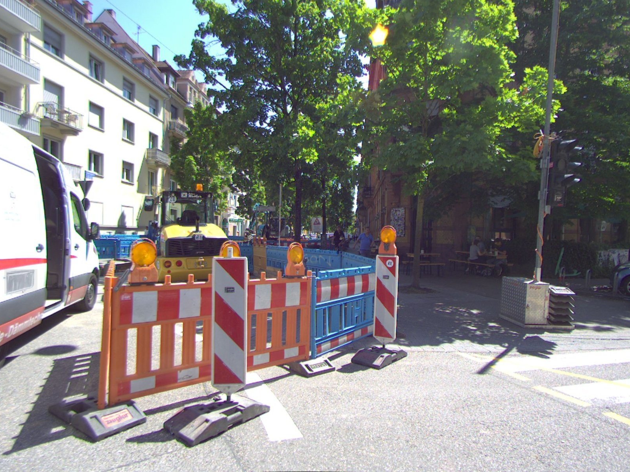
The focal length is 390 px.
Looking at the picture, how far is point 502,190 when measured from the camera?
15492mm

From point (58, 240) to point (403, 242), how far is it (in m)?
17.1

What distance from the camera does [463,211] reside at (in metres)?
18.0

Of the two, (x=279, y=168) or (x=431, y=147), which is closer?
(x=431, y=147)

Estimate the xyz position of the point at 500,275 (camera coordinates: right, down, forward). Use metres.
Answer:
(6.65, 1.34, 14.02)

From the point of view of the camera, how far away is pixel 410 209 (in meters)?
19.6

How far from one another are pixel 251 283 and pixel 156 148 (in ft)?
113

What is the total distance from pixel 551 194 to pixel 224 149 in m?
20.1

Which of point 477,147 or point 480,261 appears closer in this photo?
point 477,147

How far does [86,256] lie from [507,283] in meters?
11.1

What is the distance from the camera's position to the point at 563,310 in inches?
279

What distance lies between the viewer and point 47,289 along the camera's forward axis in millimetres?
3999

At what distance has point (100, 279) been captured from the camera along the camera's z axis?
22.3ft

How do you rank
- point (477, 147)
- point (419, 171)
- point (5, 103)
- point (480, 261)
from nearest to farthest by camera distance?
point (5, 103) → point (477, 147) → point (419, 171) → point (480, 261)

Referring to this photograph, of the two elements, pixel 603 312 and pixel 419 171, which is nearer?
pixel 603 312

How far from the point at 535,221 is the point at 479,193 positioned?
2.28 meters

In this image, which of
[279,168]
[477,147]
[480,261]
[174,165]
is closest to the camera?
[477,147]

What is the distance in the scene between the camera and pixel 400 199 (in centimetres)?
1971

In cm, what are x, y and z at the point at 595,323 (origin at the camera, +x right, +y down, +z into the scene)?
(507, 153, 710)

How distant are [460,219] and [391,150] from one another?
10.3 m

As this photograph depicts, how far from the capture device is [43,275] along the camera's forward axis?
3887 mm

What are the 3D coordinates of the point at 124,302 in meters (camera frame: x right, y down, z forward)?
(-3.86, 1.30, 7.78)

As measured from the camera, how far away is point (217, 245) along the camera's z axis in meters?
9.04
